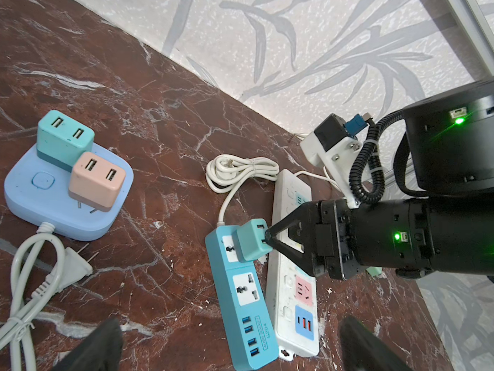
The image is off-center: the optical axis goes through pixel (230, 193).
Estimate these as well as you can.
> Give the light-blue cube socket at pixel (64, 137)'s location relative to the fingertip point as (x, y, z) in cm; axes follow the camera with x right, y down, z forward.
(-14.9, -9.9, 12.1)
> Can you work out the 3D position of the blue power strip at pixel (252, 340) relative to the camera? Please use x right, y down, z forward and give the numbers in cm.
(2.5, 15.9, 27.9)
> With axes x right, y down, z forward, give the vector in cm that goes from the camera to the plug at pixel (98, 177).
(-11.9, -1.5, 21.4)
